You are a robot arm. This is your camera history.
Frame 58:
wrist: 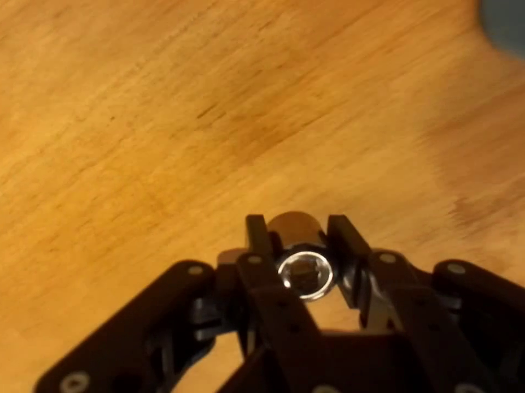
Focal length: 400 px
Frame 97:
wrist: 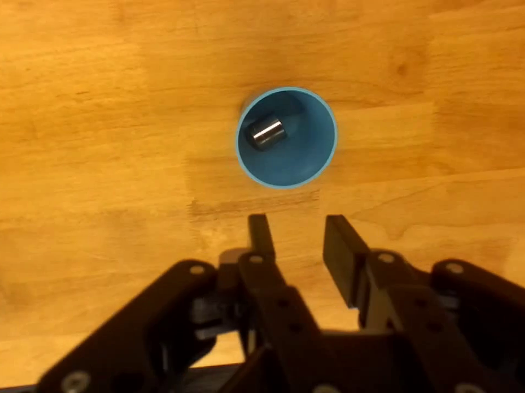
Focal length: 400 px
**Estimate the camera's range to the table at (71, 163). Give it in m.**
0.37 m

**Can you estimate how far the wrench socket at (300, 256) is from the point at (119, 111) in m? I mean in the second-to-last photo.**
0.12 m

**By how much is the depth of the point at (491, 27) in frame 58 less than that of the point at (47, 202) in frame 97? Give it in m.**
0.20 m

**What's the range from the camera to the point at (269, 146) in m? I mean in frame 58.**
0.21 m

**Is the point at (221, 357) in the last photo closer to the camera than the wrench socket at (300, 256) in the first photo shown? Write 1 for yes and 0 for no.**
0

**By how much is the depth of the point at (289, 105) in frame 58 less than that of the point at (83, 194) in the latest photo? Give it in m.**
0.18 m

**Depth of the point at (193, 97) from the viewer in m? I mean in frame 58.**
0.20 m

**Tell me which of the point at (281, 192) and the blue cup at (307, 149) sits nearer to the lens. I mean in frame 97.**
The blue cup at (307, 149)

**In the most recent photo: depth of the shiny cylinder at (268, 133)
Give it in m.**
0.36 m

